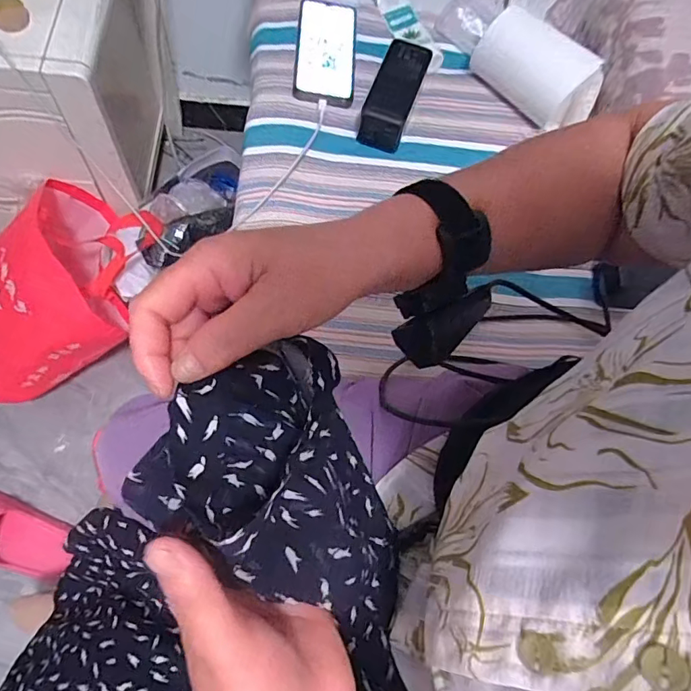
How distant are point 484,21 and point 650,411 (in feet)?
2.227

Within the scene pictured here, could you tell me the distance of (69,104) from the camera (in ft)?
2.299

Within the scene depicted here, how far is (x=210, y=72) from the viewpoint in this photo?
1.142 m

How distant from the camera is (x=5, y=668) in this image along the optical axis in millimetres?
763

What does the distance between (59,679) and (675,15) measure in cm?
93.2

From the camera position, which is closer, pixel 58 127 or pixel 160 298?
pixel 160 298

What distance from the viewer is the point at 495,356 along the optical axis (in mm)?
551

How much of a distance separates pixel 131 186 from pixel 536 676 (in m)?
0.910

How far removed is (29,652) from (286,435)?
1.452 feet

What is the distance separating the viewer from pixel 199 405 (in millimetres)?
220

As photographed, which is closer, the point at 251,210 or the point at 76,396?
the point at 251,210

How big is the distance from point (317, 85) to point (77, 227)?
0.588 meters

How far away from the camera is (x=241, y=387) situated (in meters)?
0.236

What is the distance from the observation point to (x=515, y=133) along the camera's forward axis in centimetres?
65.1

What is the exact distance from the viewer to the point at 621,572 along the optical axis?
0.552ft

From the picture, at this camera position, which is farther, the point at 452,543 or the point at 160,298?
the point at 452,543

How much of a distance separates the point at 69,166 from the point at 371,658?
2.859 feet

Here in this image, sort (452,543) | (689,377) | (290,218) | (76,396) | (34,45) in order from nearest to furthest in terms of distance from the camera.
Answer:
1. (689,377)
2. (452,543)
3. (290,218)
4. (34,45)
5. (76,396)

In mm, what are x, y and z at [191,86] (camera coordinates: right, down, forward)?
(-373, -617, 1160)

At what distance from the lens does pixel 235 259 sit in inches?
8.64

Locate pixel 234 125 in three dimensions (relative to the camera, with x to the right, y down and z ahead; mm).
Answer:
(-289, -564, 1253)

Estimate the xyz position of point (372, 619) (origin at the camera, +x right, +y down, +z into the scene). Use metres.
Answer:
(0.018, 0.190, 0.326)

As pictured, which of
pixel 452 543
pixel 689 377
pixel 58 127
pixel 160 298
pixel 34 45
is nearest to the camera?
pixel 689 377
